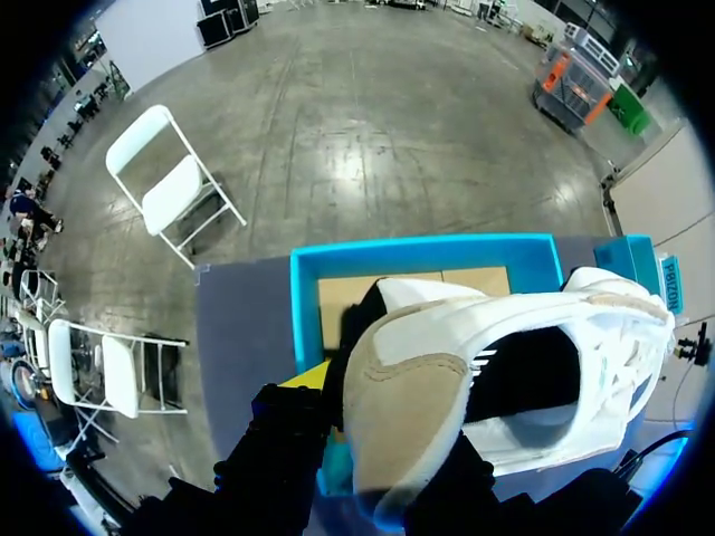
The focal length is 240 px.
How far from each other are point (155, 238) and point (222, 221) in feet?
2.121

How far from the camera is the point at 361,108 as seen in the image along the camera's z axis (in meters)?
1.526

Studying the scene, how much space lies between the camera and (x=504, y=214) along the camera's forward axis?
1.307 meters

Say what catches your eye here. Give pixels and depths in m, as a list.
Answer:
- box [425,251]: 0.287 m

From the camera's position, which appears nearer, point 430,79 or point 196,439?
point 196,439

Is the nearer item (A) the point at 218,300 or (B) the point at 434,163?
(A) the point at 218,300

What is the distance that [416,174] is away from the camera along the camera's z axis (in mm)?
1360

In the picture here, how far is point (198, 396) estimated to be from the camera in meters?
1.019

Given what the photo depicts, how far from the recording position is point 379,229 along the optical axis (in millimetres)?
1262

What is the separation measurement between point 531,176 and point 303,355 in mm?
2093

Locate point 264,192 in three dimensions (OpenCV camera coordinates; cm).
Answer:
(-56.3, -50.0, 132.2)

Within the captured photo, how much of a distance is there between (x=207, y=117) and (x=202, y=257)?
154.7 centimetres

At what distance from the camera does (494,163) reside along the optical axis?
4.654 feet

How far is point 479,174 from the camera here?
1.382 meters

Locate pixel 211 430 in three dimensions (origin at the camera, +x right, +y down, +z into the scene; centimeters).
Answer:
(-27.7, 30.2, 31.6)

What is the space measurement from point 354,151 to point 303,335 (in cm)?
145.2

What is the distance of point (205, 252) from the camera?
48.16 inches

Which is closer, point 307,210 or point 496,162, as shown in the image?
point 307,210
